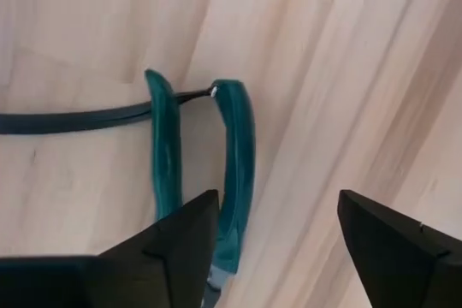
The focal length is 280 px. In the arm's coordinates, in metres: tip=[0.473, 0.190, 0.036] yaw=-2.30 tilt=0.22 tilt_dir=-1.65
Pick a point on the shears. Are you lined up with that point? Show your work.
Shears: pixel (232, 154)
Spot straight below the gripper: (260, 175)
Error right in the image ~ -0.017 m
Error up in the image ~ 0.016 m
Image right, in the arm's axes = (cos(yaw), sin(yaw)) = (cos(-2.30), sin(-2.30)) = (-0.666, -0.746)
Image up, in the arm's axes = (-sin(yaw), cos(yaw)) = (0.746, -0.666)
Move = error right * image right + error up * image up = -0.017 * (-0.666, -0.746) + 0.016 * (0.746, -0.666) = (0.023, 0.002) m
Target = tip + move = (0.473, 0.190) + (0.023, 0.002) = (0.496, 0.192) m
Distance to move = sqrt(0.023**2 + 0.002**2) = 0.023 m
Lined up (within 0.02 m)? 0.023 >= 0.02, so no
